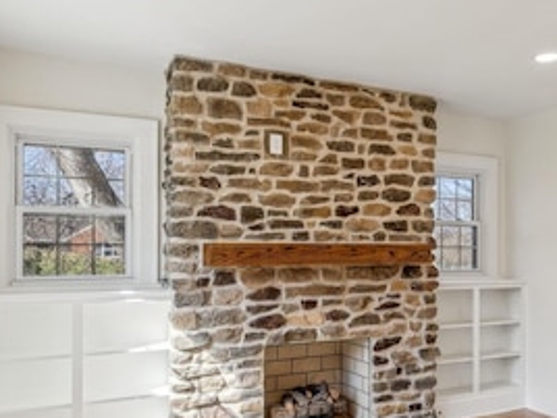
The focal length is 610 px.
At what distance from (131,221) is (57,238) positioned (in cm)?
45

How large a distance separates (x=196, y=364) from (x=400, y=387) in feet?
5.09

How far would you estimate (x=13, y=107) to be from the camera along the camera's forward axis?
3.99 m

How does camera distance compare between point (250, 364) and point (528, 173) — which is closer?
point (250, 364)

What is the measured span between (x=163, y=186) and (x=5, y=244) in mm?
983

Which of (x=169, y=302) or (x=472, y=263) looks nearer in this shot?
(x=169, y=302)

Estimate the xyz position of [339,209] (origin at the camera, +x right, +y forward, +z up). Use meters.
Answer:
(0.45, 4.34, -0.01)

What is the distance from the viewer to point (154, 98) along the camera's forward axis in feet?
14.2

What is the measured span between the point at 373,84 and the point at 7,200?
2.47 meters

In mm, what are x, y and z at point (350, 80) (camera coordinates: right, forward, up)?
(525, 4339, 880)

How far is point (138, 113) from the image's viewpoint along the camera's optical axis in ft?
14.1

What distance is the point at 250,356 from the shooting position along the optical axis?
3.99 m

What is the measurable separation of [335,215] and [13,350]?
7.12 ft

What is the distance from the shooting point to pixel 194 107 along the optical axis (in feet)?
13.2

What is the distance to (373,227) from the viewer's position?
4420 millimetres

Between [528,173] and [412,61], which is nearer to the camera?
[412,61]

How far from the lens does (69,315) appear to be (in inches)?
152

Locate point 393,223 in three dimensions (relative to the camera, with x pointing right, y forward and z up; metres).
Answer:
(0.88, 4.49, -0.12)

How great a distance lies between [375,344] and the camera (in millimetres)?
4366

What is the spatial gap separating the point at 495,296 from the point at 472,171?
1143mm

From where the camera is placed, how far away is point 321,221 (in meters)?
4.26
